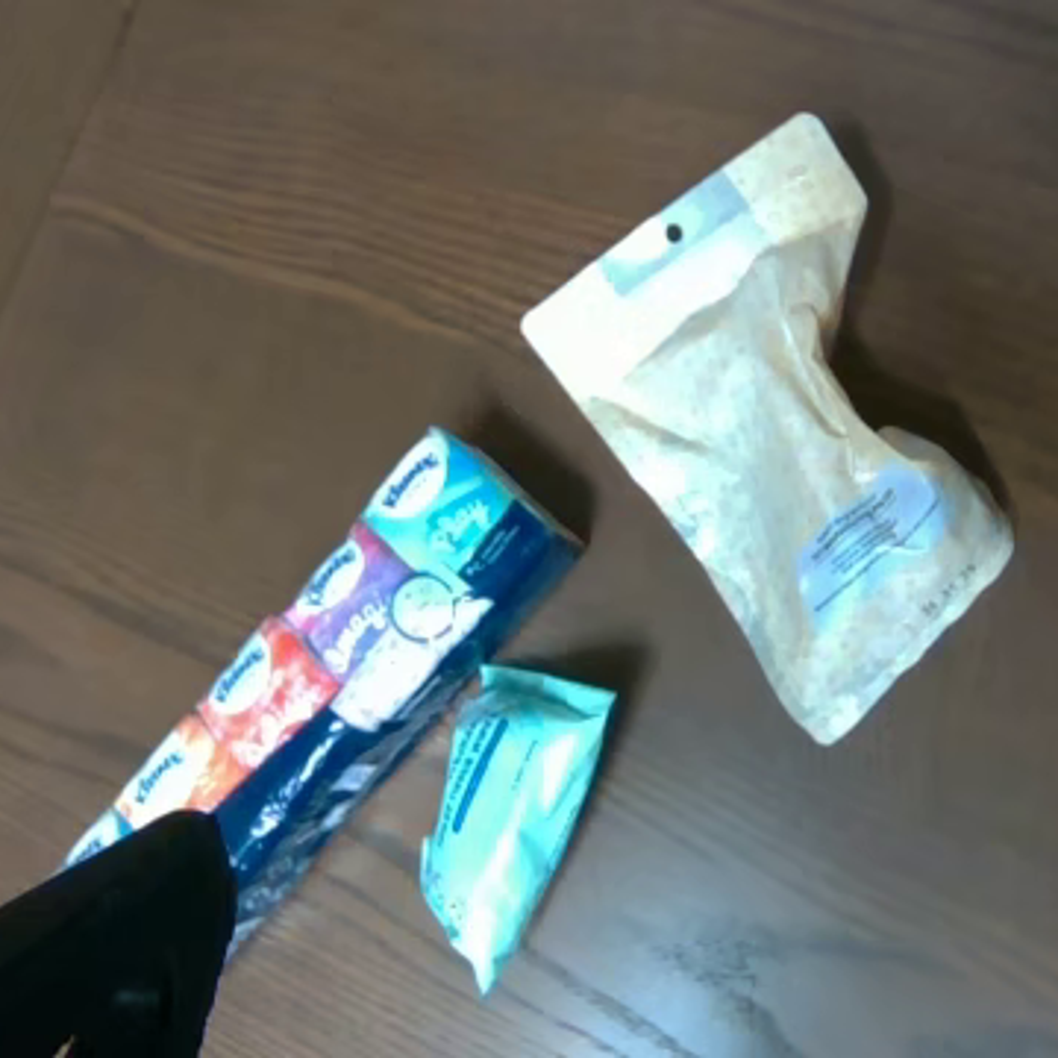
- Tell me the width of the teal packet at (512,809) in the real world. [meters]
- About 0.053 m.
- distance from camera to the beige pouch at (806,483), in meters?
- About 0.370 m.
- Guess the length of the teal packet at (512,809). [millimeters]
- About 120 mm.
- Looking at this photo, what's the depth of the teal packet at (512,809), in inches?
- About 14.6 in.
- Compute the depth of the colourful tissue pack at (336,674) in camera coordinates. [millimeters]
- About 386 mm.
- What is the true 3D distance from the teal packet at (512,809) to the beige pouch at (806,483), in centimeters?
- About 17.0 cm.
